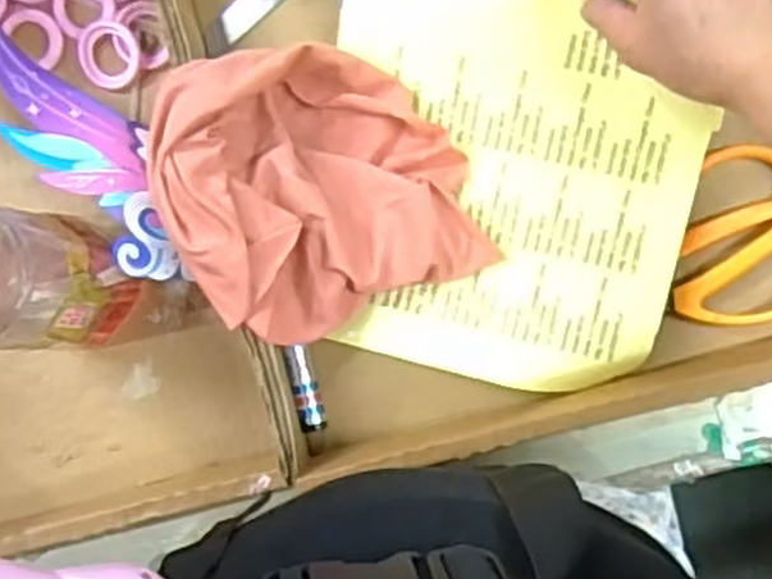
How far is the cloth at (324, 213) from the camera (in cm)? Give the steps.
Opposite edges: (220, 56), (335, 333)
True size ≈ 16.2 cm
Apparent size = √((335 − 220)² + (333 − 56)²) = 300 px
Focal length ≈ 950 px
Depth = focal length × true size ÷ apparent size = 950 × 16.2 ÷ 300 = 51.3 cm
